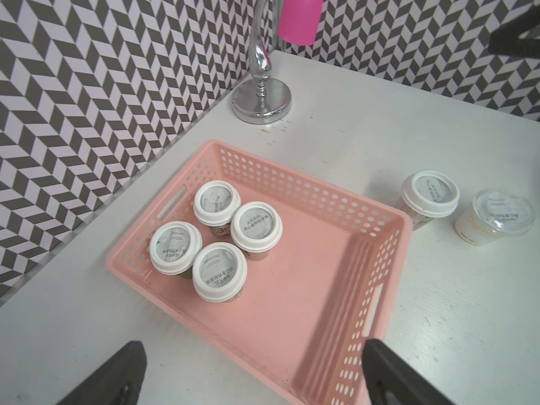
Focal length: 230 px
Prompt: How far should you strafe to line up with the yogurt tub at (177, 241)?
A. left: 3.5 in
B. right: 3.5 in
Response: A.

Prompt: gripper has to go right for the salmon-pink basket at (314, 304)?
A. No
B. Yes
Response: B.

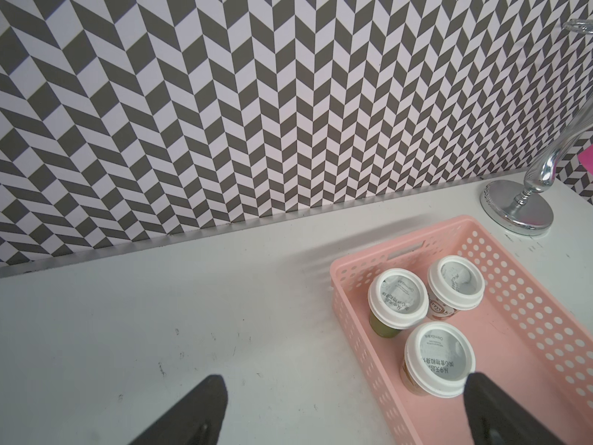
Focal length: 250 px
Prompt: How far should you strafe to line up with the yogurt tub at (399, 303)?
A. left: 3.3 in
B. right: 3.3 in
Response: B.

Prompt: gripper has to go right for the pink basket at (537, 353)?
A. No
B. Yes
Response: B.

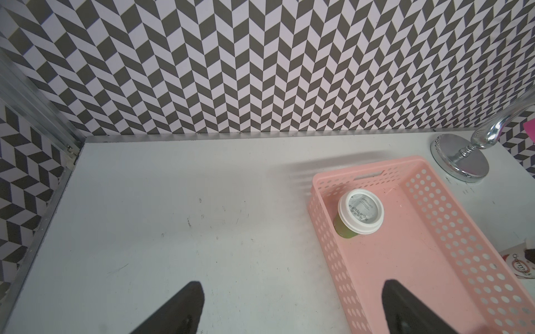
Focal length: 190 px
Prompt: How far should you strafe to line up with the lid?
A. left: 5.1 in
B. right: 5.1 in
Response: B.

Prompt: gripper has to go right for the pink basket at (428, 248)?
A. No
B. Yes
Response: B.

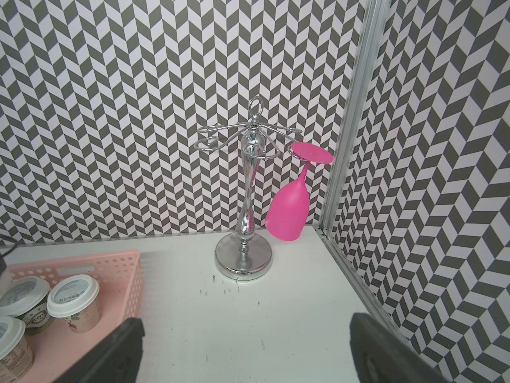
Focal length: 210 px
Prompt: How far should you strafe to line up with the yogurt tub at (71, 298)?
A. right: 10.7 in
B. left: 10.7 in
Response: B.

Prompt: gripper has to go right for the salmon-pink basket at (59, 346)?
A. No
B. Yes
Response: A.

